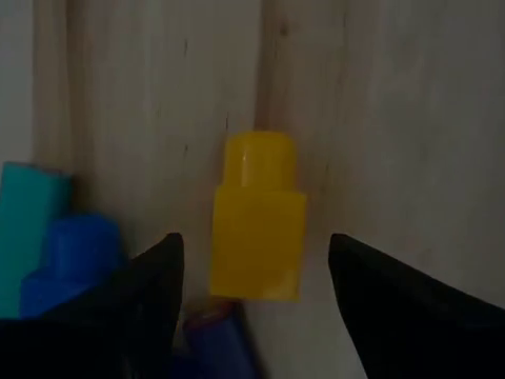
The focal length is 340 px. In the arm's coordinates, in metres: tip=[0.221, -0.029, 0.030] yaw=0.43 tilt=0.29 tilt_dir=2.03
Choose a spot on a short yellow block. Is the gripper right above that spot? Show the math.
Short yellow block: pixel (255, 220)
Where the gripper would land: (261, 245)
Offset right in the image ≈ -0.002 m
Offset up in the image ≈ 0.010 m
Image right, in the arm's axes = (cos(yaw), sin(yaw)) = (cos(0.43), sin(0.43)) = (0.909, 0.417)
Image up, in the arm's axes = (-sin(yaw), cos(yaw)) = (-0.417, 0.909)
Move = offset right · image right + offset up · image up = -0.002 · (0.909, 0.417) + 0.010 · (-0.417, 0.909) = (-0.006, 0.008) m
New position = tip + move = (0.221, -0.029) + (-0.006, 0.008) = (0.215, -0.021) m
Length of the move = √((-0.006)² + 0.008²) = 0.010 m
Lined up (within 0.02 m)? 0.010 < 0.02, so yes
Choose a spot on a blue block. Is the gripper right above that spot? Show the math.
Blue block: pixel (81, 258)
Where the gripper would land: (261, 245)
Offset right in the image ≈ -0.065 m
Offset up in the image ≈ -0.004 m
Image right, in the arm's axes = (cos(yaw), sin(yaw)) = (cos(0.43), sin(0.43)) = (0.909, 0.417)
Image up, in the arm's axes = (-sin(yaw), cos(yaw)) = (-0.417, 0.909)
Move = offset right · image right + offset up · image up = -0.065 · (0.909, 0.417) + (-0.004) · (-0.417, 0.909) = (-0.057, -0.031) m
New position = tip + move = (0.221, -0.029) + (-0.057, -0.031) = (0.164, -0.060) m
Length of the move = √((-0.057)² + (-0.031)²) = 0.065 m
Lined up (within 0.02 m)? 0.065 ≥ 0.02, so no
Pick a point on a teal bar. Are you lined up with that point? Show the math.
Teal bar: pixel (17, 247)
Where the gripper would land: (261, 245)
Offset right in the image ≈ -0.095 m
Offset up in the image ≈ -0.003 m
Image right, in the arm's axes = (cos(yaw), sin(yaw)) = (cos(0.43), sin(0.43)) = (0.909, 0.417)
Image up, in the arm's axes = (-sin(yaw), cos(yaw)) = (-0.417, 0.909)
Move = offset right · image right + offset up · image up = -0.095 · (0.909, 0.417) + (-0.003) · (-0.417, 0.909) = (-0.085, -0.042) m
New position = tip + move = (0.221, -0.029) + (-0.085, -0.042) = (0.136, -0.071) m
Length of the move = √((-0.085)² + (-0.042)²) = 0.095 m
Lined up (within 0.02 m)? 0.095 ≥ 0.02, so no
